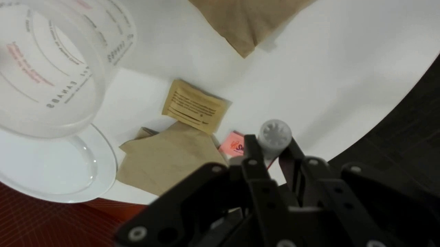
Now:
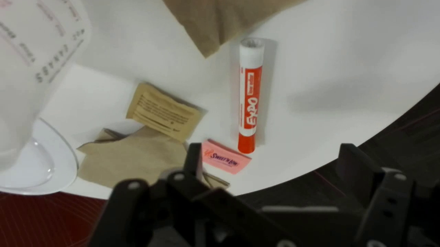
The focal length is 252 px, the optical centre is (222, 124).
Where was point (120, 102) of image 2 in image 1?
[157, 100]
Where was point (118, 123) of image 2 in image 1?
[154, 121]
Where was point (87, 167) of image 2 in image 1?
[126, 168]
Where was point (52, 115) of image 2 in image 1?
[99, 118]
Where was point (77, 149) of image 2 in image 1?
[119, 147]
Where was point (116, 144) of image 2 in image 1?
[153, 140]
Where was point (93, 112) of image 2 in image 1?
[134, 112]
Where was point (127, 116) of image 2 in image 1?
[162, 113]
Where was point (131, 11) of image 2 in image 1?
[168, 18]
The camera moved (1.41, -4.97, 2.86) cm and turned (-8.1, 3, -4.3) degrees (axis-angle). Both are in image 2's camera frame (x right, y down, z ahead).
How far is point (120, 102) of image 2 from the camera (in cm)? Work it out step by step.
In image 1: (157, 100)
Lens distortion: small
Without the rotation = (157, 100) rotated by (8.1, -3, 4.3) degrees = (144, 57)
Shift in y = 57 - 102 = -45 px
Pixels from centre = 57 - 124 = -67 px
Depth = (focal length * move down - pixels from centre * move ahead) / shift = (252 * (-4.97) - (-67) * 2.86) / (-45) = (-1252.44 - (-191.62)) / (-45) = -1060.82 / (-45) = 23.6 cm
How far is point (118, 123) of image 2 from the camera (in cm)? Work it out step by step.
In image 1: (154, 121)
Lens distortion: small
Without the rotation = (154, 121) rotated by (8.1, -3, 4.3) degrees = (140, 79)
Shift in y = 79 - 123 = -44 px
Pixels from centre = 79 - 124 = -45 px
Depth = (focal length * move down - pixels from centre * move ahead) / shift = (252 * (-4.97) - (-45) * 2.86) / (-44) = (-1252.44 - (-128.7)) / (-44) = -1123.74 / (-44) = 25.5 cm
